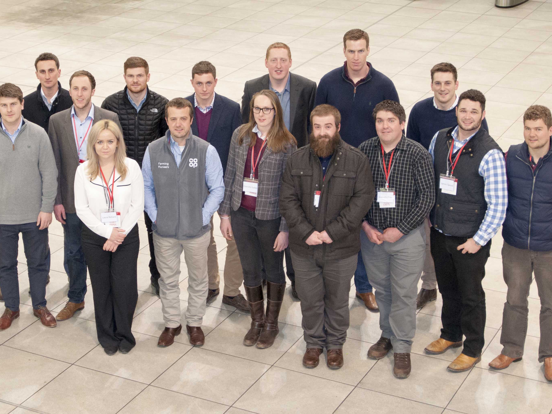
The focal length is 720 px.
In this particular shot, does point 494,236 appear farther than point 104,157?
Yes

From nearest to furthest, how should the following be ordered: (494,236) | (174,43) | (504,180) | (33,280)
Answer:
(504,180), (33,280), (494,236), (174,43)

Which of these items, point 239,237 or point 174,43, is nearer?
point 239,237

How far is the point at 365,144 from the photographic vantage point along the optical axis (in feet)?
14.3

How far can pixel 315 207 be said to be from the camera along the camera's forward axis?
166 inches

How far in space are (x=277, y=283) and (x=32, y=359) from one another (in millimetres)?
1631

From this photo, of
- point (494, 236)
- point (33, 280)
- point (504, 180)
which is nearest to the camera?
point (504, 180)

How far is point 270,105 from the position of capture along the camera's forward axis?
4.32 metres

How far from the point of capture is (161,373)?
4384 mm

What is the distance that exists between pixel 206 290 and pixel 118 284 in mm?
600

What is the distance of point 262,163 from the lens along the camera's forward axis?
14.4 feet

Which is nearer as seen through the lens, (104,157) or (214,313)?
(104,157)

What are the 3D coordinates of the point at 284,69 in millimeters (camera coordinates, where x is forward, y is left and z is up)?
(5025, -57, 955)

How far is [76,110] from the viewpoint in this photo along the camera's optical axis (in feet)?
15.5

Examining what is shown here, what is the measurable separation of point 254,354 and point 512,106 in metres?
6.03

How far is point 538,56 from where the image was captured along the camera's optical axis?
11350 millimetres

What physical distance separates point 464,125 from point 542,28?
10050mm

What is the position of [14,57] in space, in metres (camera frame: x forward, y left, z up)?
(11.36, 4.18, 2.40)

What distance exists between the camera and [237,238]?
463cm

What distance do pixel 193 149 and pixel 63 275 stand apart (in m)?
1.86

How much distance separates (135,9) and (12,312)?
35.8ft

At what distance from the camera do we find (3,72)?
34.9ft

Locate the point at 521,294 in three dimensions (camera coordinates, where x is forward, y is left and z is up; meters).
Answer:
(4.36, -1.45, -0.52)
